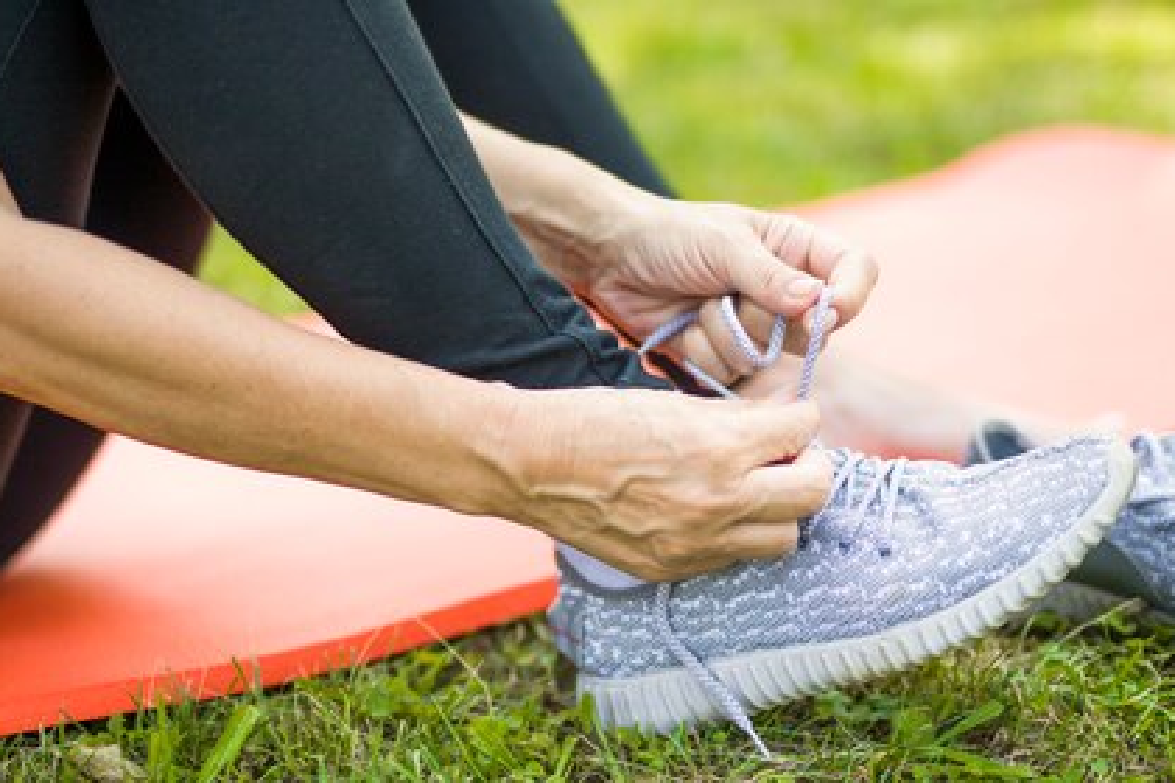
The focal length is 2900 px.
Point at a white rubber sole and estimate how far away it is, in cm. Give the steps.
Pixel: (868, 650)
Edge pixels: (605, 722), (1131, 487)
Apparent span = √((1131 − 605)² + (722 − 487)²) = 576 px
Real span ≈ 25.2 cm
Depth = focal length × real span ÷ apparent span = 2900 × 25.2 ÷ 576 = 126.9 cm
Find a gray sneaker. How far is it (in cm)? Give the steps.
Pixel: (846, 585)
Edge pixels: (577, 686), (1131, 479)
Apparent span = √((1131 − 577)² + (686 − 479)²) = 591 px
Real span ≈ 25.8 cm
Depth = focal length × real span ÷ apparent span = 2900 × 25.8 ÷ 591 = 126.6 cm
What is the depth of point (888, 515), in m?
1.274
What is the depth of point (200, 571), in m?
1.504
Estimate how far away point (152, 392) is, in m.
1.185
